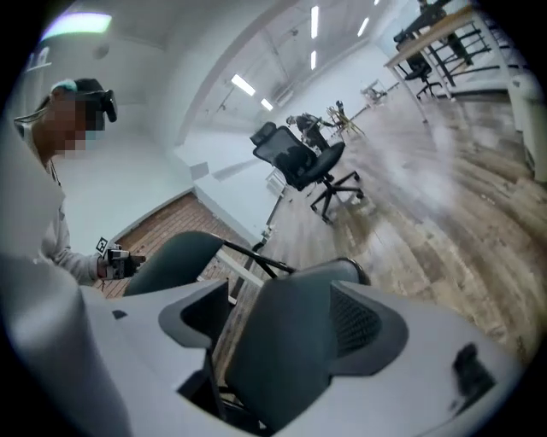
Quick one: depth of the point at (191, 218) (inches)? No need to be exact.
~65 in.
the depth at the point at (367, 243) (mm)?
~700 mm.
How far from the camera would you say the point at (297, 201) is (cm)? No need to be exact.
~258 cm.
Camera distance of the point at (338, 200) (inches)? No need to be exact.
~52 in.
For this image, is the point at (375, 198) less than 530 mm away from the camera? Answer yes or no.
No.
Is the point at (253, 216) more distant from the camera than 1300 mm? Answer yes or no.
Yes.
